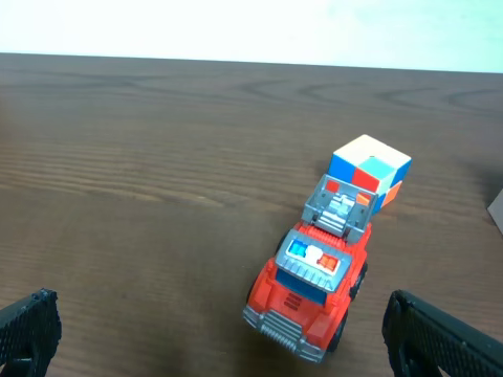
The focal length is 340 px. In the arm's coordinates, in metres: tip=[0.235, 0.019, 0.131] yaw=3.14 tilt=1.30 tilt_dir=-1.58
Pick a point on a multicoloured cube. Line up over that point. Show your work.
Multicoloured cube: pixel (368, 163)
Going straight down, the gripper lands: below the picture
Error right in the picture ≈ 0.133 m
Error up in the picture ≈ 0.185 m
Picture right, in the arm's axes = (cos(yaw), sin(yaw)) = (cos(3.14), sin(3.14)) = (-1.000, 0.002)
Picture up, in the arm's axes = (-sin(yaw), cos(yaw)) = (-0.002, -1.000)
Move = error right · picture right + error up · picture up = 0.133 · (-1.000, 0.002) + 0.185 · (-0.002, -1.000) = (-0.133, -0.185) m
Target = tip + move = (0.235, 0.019) + (-0.133, -0.185) = (0.102, -0.166) m
Length of the move = √((-0.133)² + (-0.185)²) = 0.228 m
Lined up before the move (within 0.02 m)? 0.228 ≥ 0.02, so no
